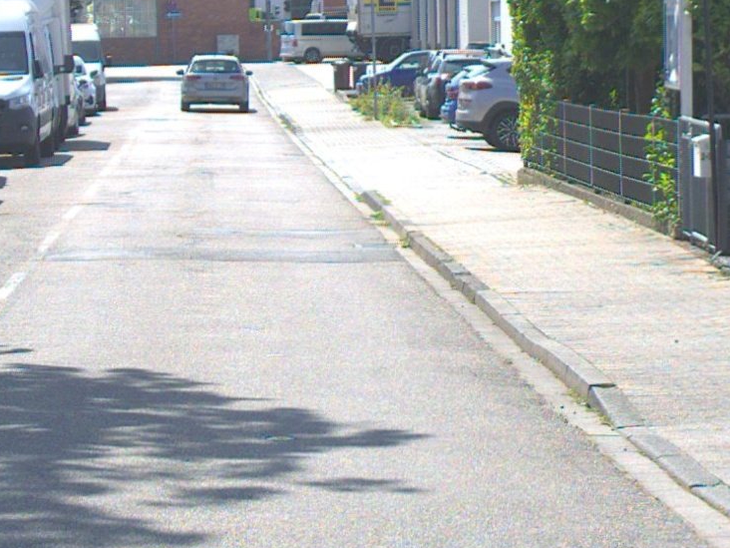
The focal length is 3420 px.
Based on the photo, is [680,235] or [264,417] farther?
[680,235]

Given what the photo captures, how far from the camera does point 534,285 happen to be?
2456 centimetres

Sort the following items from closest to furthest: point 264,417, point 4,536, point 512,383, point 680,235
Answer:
point 4,536 < point 264,417 < point 512,383 < point 680,235

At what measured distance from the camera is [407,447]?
14.9 meters

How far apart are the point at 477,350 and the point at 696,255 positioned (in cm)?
720

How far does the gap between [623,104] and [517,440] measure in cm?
2051

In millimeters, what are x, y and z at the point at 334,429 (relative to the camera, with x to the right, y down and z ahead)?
(-140, 703, 15582)

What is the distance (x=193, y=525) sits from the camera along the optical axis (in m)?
12.1

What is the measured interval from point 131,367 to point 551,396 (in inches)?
99.4

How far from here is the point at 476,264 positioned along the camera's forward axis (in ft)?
88.9

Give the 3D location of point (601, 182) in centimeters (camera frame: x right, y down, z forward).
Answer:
(258, -100, 3732)

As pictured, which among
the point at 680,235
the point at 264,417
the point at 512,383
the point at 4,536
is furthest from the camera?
the point at 680,235

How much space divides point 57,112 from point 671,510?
40.3 meters

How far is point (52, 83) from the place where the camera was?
5257cm

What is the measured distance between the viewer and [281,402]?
1684cm

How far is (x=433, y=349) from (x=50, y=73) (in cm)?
3324

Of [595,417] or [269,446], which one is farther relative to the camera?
[595,417]

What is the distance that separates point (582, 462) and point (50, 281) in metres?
11.8

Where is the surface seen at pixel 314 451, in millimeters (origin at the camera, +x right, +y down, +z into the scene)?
(-217, 754, 14655)

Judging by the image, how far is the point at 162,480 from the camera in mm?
13489

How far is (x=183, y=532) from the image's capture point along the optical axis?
12.0m

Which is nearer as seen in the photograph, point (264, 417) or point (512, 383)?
point (264, 417)

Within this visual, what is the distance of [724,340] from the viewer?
64.3 feet
